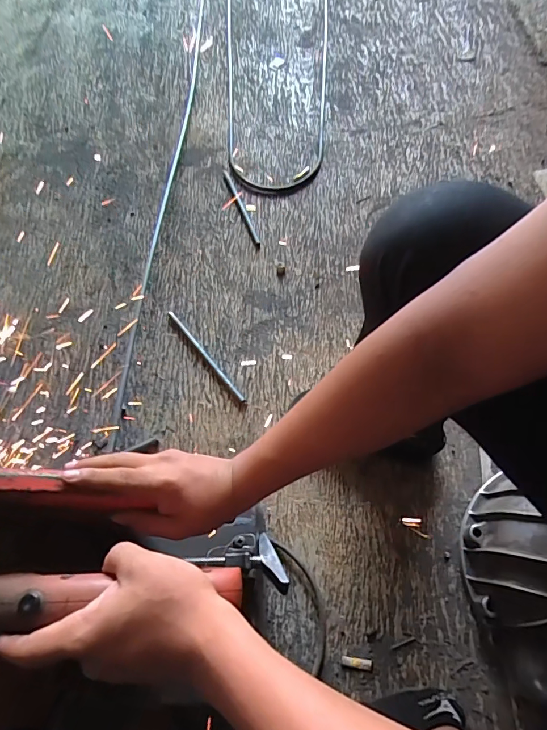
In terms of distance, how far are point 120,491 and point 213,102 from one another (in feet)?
3.884

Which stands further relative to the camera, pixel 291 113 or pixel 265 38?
pixel 265 38

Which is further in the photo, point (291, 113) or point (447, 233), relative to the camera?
point (291, 113)

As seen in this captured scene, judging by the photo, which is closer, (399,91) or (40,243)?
(40,243)

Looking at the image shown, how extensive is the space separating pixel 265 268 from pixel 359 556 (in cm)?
59.1

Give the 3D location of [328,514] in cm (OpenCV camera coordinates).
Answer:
(9.1, 24.4, 65.8)

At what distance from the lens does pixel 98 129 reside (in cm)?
113.5

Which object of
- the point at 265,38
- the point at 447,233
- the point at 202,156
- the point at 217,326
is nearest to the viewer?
the point at 447,233

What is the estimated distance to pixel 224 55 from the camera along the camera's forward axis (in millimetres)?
1284

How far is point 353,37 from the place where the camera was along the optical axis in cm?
128.2

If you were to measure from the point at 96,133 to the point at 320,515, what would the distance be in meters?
1.124

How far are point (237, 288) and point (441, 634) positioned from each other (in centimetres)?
70.1

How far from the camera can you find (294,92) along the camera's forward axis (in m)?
1.173

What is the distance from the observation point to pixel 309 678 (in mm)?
232

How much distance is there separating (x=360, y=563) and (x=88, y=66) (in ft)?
5.002

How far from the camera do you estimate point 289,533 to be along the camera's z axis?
0.647 m

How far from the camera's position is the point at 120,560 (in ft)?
0.923

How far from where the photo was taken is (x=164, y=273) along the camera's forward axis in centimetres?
90.3

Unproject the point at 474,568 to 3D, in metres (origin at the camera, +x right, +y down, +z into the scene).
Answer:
(0.295, 0.300, 0.583)

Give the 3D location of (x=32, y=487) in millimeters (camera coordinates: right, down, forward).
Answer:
(-182, 93, 311)

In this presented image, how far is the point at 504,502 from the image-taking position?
1.884 ft

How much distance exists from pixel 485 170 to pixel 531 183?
10.8cm

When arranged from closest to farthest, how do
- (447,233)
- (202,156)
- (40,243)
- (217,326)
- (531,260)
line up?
(531,260) < (447,233) < (217,326) < (40,243) < (202,156)
